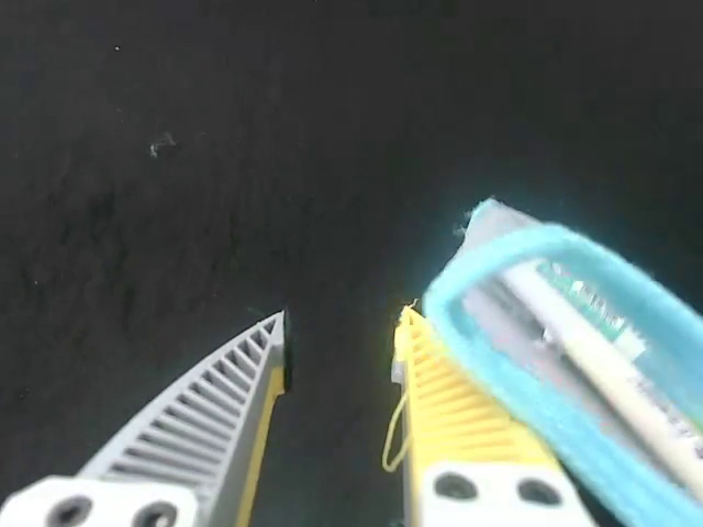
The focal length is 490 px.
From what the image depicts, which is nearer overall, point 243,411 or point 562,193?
point 243,411

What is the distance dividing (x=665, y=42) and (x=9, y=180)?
47.0 centimetres

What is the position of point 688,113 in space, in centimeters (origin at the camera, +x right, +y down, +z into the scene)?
(23.1, -10.6, 34.1)

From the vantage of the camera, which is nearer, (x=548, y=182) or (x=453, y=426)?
(x=453, y=426)

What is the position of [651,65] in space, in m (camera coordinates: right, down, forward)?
(0.219, -0.147, 0.362)

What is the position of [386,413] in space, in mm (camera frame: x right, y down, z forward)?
(19, 80, 272)

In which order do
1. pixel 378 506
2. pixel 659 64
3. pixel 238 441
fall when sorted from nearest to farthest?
pixel 238 441 → pixel 378 506 → pixel 659 64

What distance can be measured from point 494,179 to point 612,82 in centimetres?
12.2

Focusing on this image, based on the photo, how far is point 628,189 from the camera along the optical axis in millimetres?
317

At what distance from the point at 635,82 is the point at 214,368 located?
1.227 ft

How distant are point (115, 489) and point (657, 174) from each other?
0.353 meters

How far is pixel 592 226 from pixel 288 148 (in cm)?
19.8

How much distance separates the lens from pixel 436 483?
0.079 meters

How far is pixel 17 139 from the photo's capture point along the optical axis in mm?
329

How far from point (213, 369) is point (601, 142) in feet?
1.051

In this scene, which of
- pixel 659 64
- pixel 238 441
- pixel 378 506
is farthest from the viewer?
pixel 659 64

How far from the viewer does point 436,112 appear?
33.7cm

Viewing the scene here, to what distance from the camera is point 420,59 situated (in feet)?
1.106

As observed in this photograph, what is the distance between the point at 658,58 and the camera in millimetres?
364

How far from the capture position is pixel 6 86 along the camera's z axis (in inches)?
13.50

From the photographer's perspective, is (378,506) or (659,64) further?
(659,64)

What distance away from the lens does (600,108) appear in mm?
347

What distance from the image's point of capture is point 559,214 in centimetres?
31.2
